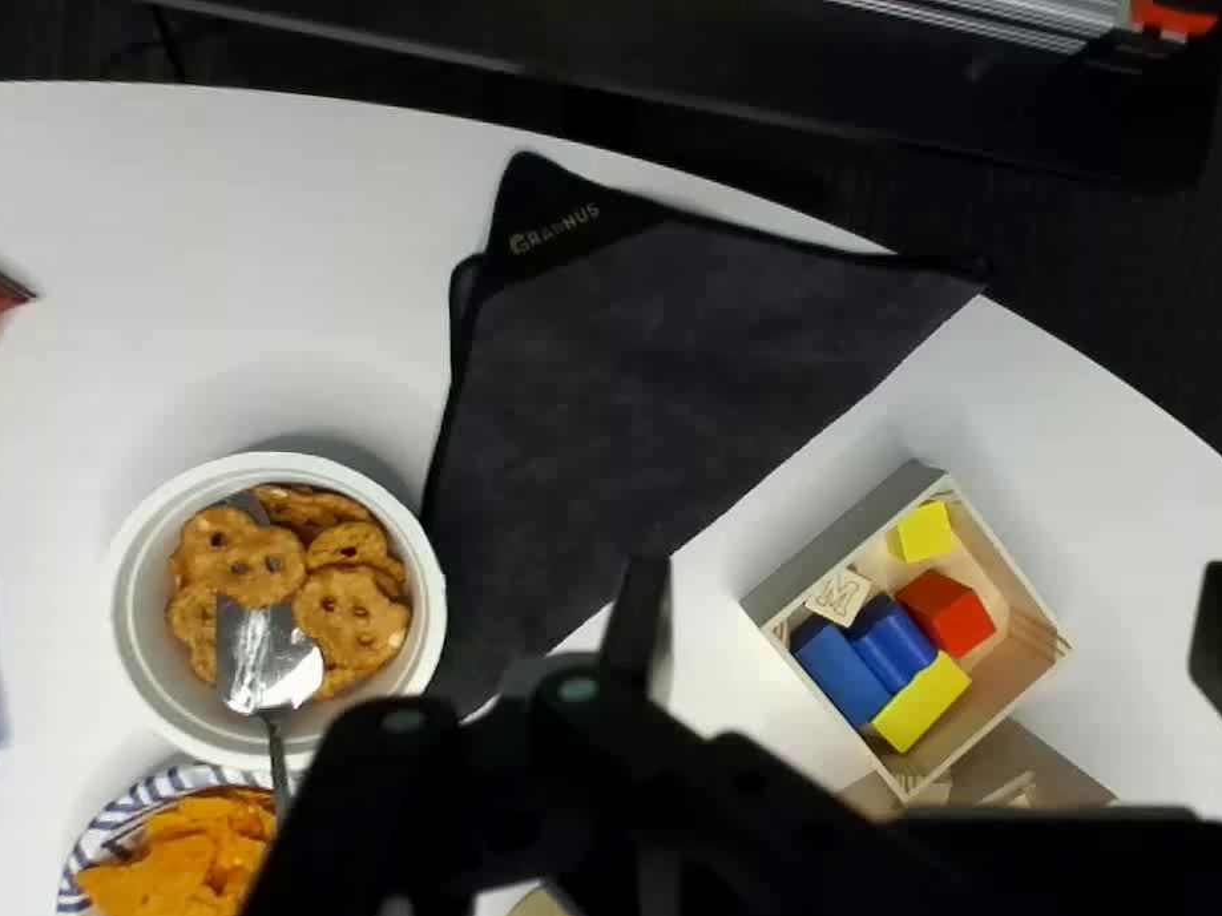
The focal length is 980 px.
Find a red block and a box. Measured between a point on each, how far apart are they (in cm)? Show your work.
Red block: pixel (942, 602), depth ≈ 54.0 cm
Box: pixel (1007, 662), depth ≈ 58.0 cm
Offset in the image plane ≈ 6.2 cm
Depth offset = 58.0 − 54.0 = 4.0 cm
Distance = √(offset in the image plane² + depth offset²) = √(6.2² + 4.0²) = 7.4 cm
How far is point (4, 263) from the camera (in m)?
0.48
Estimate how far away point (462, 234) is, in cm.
51.6
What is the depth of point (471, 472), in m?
0.53
